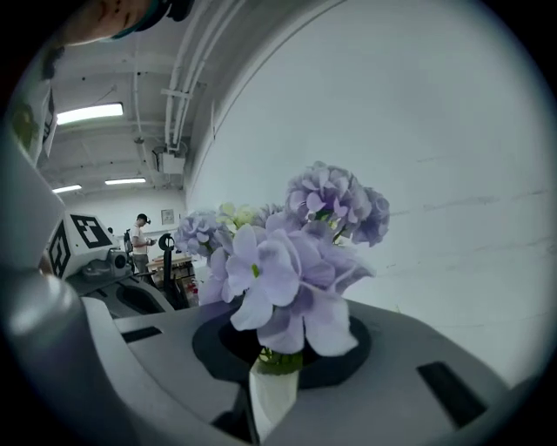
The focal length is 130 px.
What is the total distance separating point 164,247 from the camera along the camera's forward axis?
3.789ft

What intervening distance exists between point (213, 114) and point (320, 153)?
6.009 feet

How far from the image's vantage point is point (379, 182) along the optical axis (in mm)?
292

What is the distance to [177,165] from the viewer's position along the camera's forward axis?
111.09 inches

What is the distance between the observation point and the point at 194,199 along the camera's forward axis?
2627 millimetres

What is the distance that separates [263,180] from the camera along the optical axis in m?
0.680

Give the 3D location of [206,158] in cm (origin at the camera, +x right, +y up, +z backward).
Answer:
(-103.3, 94.0, -163.7)

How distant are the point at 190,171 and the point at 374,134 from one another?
4292 millimetres

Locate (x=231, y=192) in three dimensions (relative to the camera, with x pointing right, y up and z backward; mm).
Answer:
(-375, 259, -1005)

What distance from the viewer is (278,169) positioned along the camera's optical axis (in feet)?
1.929

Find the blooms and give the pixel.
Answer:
(287, 262)

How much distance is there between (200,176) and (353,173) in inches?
93.41

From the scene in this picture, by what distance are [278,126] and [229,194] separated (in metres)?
0.685

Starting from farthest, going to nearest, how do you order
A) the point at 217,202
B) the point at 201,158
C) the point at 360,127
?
the point at 201,158, the point at 217,202, the point at 360,127

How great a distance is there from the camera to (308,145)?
44.9cm

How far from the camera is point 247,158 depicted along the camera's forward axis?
79.1 cm

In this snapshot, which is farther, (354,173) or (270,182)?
(270,182)

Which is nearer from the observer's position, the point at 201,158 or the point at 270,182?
the point at 270,182

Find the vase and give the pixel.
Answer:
(271, 396)
